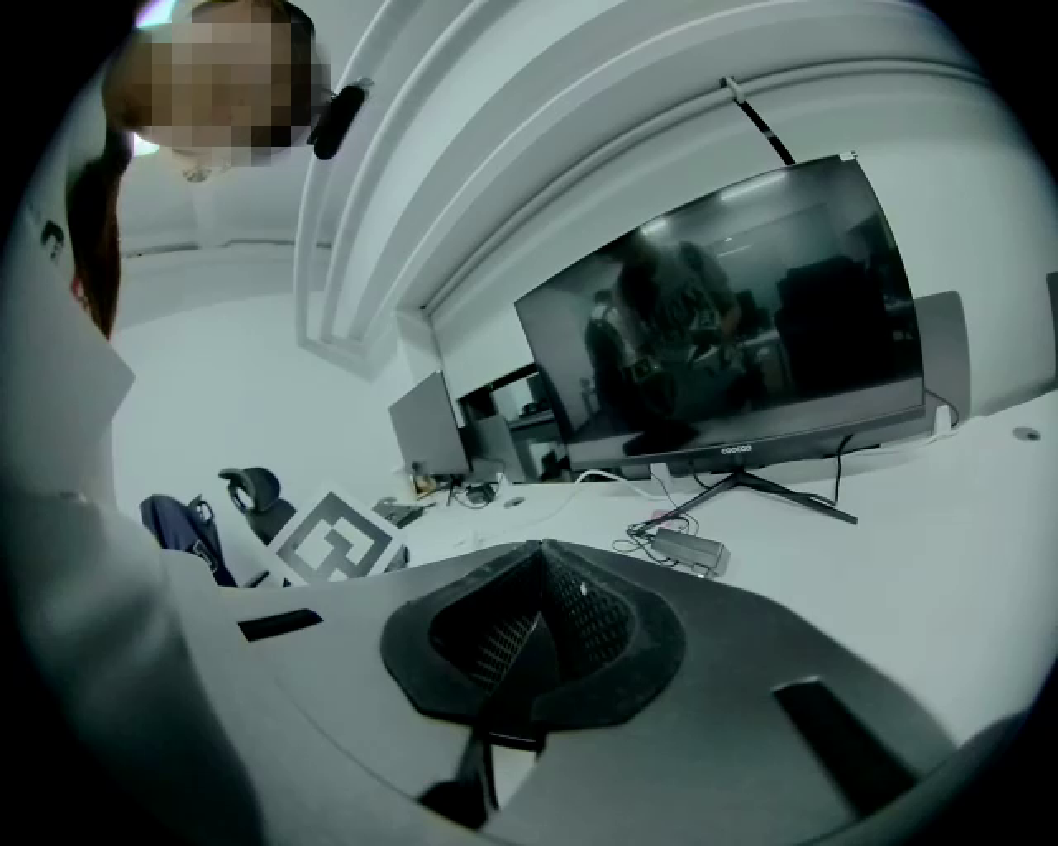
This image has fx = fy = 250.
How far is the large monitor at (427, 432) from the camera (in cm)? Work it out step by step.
Physical size ≈ 35.6 cm
Endpoints: (414, 389), (440, 475)
Apparent size = √((440 − 414)² + (475 − 389)²) = 90 px
Distance = focal length × physical size / apparent size = 250 × 35.6 / 90 = 98.9 cm
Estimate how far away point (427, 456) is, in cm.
99.7
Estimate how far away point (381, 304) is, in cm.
139.4
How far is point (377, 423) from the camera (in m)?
1.761
